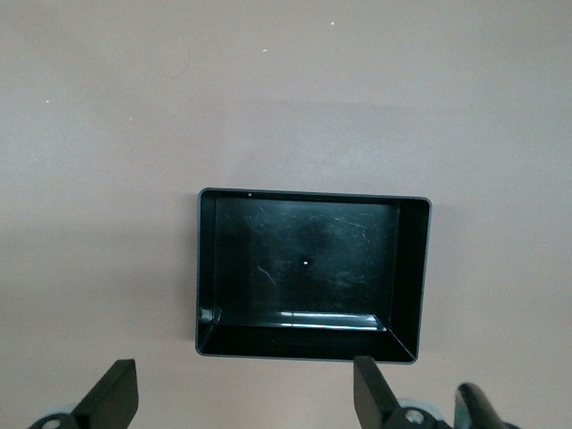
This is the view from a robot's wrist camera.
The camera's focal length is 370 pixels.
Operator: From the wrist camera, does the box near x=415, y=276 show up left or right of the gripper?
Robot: right
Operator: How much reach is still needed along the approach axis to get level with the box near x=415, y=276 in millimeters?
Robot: 381 mm
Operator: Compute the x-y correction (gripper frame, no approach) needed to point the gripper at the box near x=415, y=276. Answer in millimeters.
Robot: 233 mm to the right, 55 mm down
